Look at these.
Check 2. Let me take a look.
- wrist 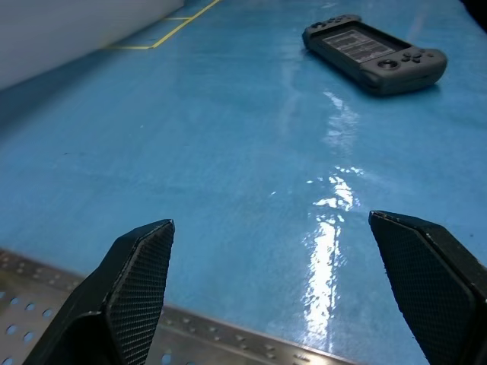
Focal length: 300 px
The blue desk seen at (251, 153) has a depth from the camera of 11.5 inches.
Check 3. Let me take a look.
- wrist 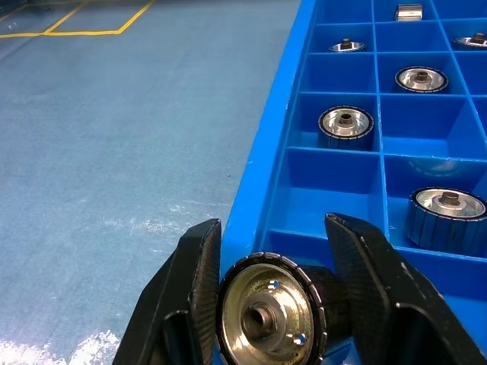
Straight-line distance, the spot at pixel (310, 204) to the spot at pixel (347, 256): 4.0 inches.
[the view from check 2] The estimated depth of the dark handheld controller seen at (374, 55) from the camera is 13.5 inches.
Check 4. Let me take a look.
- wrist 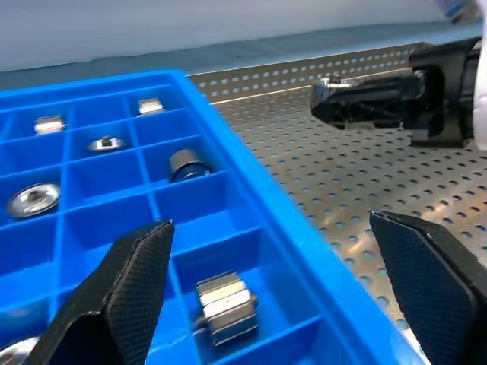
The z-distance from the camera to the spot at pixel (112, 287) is 2.5 inches.
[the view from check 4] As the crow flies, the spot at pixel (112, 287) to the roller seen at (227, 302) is 4.3 inches.
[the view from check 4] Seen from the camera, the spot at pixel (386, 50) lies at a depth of 22.7 inches.
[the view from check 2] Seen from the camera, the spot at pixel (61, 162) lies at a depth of 12.3 inches.
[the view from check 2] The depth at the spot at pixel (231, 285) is 7.5 inches.
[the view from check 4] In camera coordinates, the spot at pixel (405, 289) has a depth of 3.3 inches.
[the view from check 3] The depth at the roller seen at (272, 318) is 3.2 inches.
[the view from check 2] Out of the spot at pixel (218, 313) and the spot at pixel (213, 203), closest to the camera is the spot at pixel (218, 313).
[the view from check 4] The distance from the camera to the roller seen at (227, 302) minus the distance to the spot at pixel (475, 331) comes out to 3.9 inches.
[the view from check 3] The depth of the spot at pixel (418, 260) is 5.2 inches.
